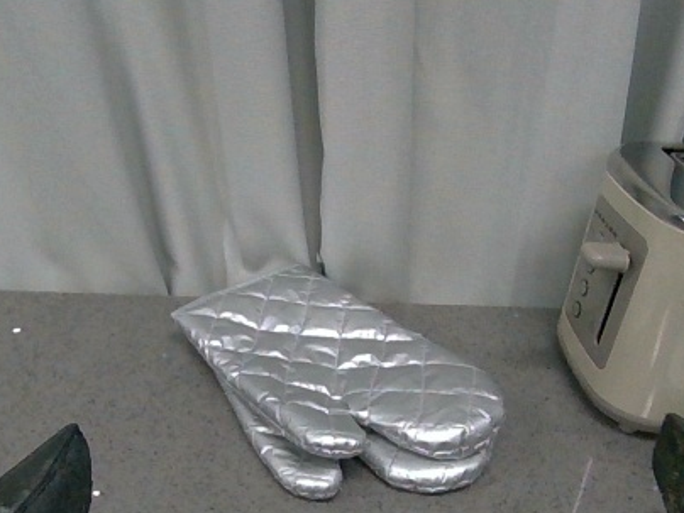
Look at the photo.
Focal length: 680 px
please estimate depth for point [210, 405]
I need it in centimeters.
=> It's 53.6 centimeters away.
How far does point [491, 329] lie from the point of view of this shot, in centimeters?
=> It's 66.1 centimeters away.
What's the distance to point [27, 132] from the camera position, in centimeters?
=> About 59.6 centimeters.
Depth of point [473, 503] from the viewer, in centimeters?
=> It's about 46.1 centimeters away.
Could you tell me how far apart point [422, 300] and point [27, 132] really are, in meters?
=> Around 0.408 meters, point to point.
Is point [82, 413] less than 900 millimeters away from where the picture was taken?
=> yes
